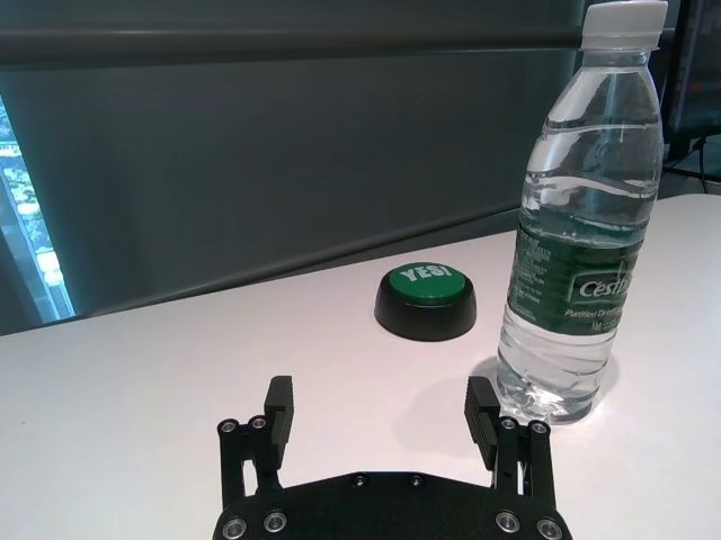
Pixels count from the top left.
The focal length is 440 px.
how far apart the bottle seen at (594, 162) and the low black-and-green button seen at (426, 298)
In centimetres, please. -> They're about 16.4 centimetres apart.
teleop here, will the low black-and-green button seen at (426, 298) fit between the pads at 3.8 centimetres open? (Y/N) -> N.
